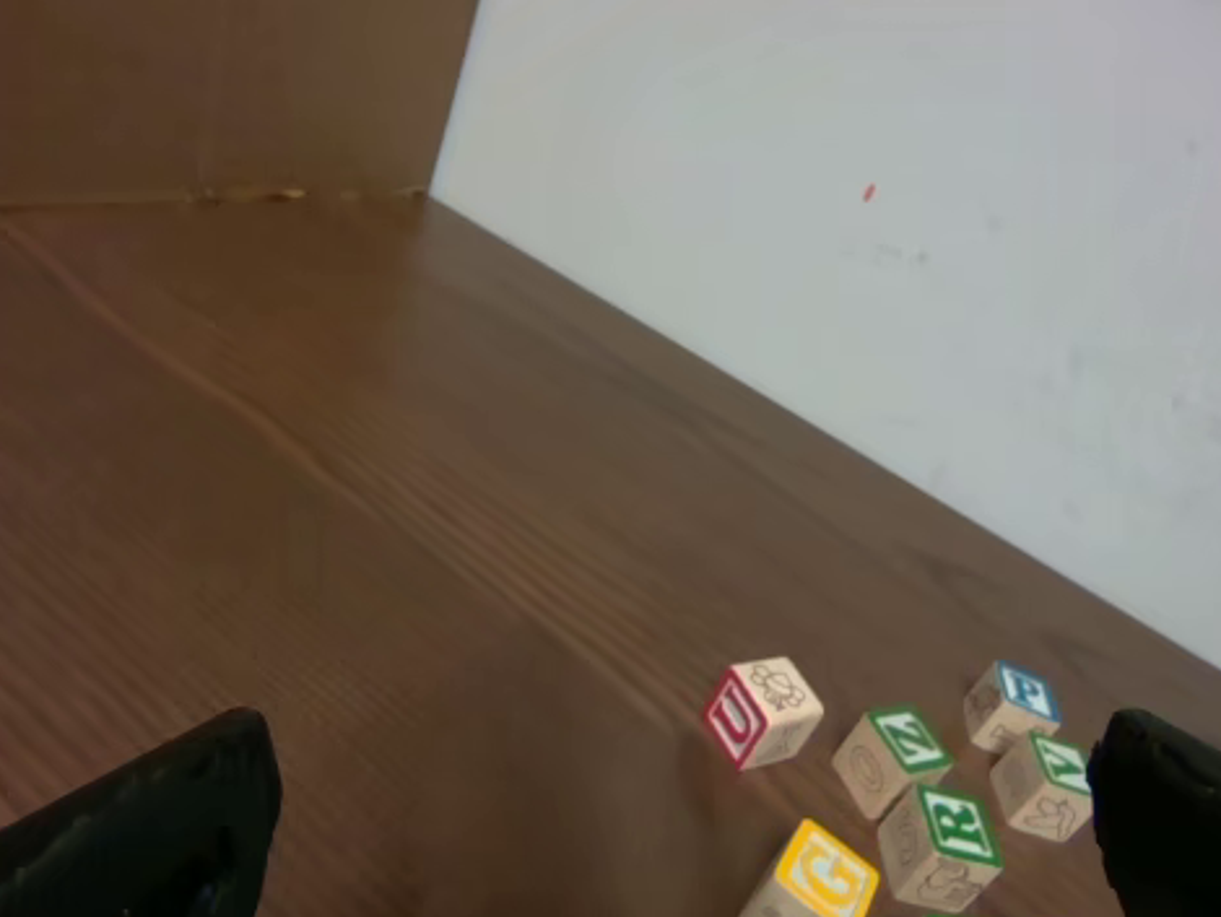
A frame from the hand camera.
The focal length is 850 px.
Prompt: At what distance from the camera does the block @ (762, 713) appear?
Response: Its depth is about 0.317 meters.

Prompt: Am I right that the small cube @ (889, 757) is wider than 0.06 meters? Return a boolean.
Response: false

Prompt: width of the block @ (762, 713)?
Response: Probably around 0.040 meters.

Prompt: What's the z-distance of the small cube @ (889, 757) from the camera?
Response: About 0.327 meters from the camera.

